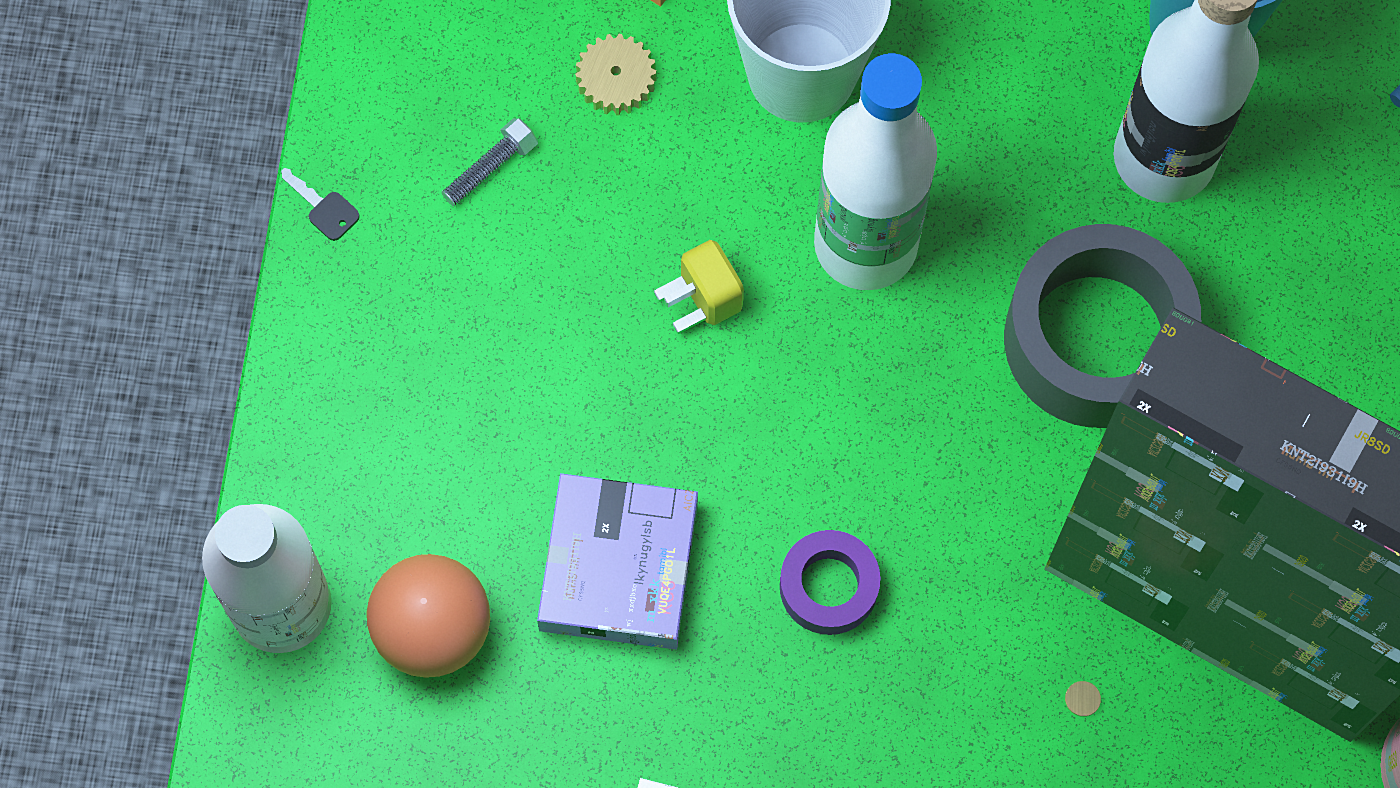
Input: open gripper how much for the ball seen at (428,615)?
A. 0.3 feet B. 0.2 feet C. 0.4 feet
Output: B
